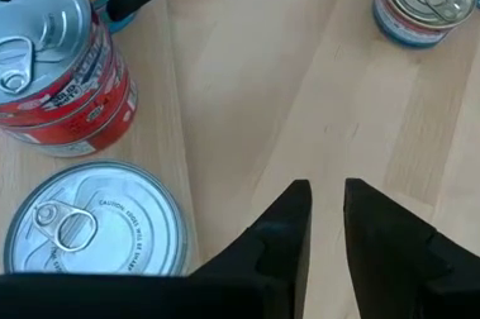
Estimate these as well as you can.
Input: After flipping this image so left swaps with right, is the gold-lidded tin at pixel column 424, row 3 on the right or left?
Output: Left.
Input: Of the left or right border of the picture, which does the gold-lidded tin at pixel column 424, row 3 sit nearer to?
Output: Right.
